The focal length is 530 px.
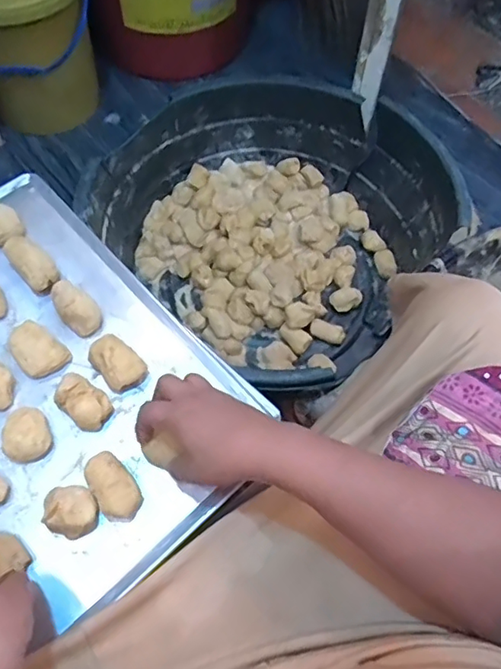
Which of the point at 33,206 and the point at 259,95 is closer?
the point at 33,206

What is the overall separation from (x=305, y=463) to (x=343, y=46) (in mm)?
1124

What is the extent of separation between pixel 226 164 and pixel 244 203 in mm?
93

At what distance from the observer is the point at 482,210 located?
1.163 m

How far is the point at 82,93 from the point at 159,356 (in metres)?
0.829

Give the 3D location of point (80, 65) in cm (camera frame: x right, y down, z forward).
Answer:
(-34.6, -54.8, 108.4)

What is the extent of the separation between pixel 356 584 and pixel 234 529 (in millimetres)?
115

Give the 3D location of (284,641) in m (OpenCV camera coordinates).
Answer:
(0.028, 0.257, 0.447)

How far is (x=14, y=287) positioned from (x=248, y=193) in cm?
62.1

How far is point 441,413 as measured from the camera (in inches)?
16.87

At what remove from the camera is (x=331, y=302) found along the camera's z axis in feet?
3.314

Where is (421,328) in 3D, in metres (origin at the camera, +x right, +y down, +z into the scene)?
(0.152, -0.005, 0.473)

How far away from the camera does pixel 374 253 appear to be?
108.1cm

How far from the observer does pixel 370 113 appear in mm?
1006

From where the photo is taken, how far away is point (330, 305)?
3.300 feet

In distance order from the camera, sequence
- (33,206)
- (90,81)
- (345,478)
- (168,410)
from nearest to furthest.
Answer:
(345,478) → (168,410) → (33,206) → (90,81)

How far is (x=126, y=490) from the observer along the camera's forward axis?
18.43 inches

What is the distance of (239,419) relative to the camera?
1.424 feet

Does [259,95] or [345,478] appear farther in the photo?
[259,95]

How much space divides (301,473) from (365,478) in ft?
0.153

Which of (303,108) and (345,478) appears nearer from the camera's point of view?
(345,478)

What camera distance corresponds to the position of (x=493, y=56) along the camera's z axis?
1.336 m

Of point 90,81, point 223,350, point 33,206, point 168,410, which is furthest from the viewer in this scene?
point 90,81
